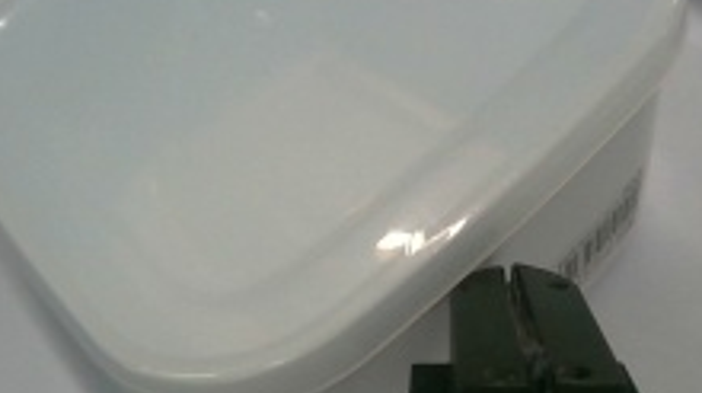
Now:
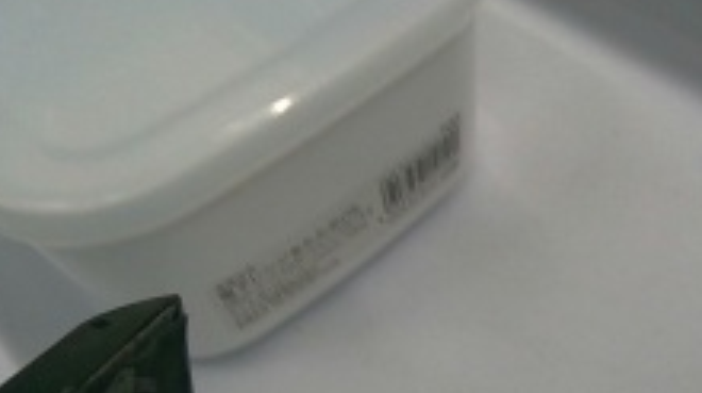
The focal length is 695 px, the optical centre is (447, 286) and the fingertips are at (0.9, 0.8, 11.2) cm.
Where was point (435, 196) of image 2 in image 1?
[607, 262]
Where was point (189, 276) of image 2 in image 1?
out of view
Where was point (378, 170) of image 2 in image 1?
[560, 253]
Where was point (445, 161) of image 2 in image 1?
[622, 223]
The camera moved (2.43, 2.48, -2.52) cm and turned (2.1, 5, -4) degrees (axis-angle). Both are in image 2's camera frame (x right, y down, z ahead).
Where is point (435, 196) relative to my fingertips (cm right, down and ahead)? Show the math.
In image 1: (607, 262)
Lens distortion: small
With the camera's turn undone = (607, 262) rotated by (-2.1, -5, 4) degrees = (545, 297)
Shift in x = 545 - 435 = 110 px
Pixels from centre = 545 - 447 = 98 px
Depth = (focal length * move right - pixels from centre * move ahead) / shift = (695 * 2.43 - 98 * (-2.52)) / 110 = (1688.85 - (-246.96)) / 110 = 1935.81 / 110 = 17.6 cm
Right of the camera = (x - centre x) * depth / focal length = (435 - 447) * 17.6 / 695 = -0.3 cm
Down from the camera = (y - centre y) * depth / focal length = (196 - 286) * 17.6 / 695 = -2.3 cm
Offset = (right, down, depth) - fingertips = (-0.3, -2.3, 17.6) - (0.9, 0.8, 11.2) = (-1.2, -3.1, 6.4) cm
Would closing now pinch that exact spot? no
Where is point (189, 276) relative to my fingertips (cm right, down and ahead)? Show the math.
In image 1: out of view, so can't triangulate
Depth: about 13.4 cm
Right of the camera = (x - centre x) * depth / focal length = (189 - 447) * 13.4 / 695 = -5.0 cm
Down from the camera = (y - centre y) * depth / focal length = (276 - 286) * 13.4 / 695 = -0.2 cm
Offset = (right, down, depth) - fingertips = (-5.0, -0.2, 13.4) - (0.9, 0.8, 11.2) = (-5.9, -1.0, 2.2) cm
Would closing now pinch that exact spot? no
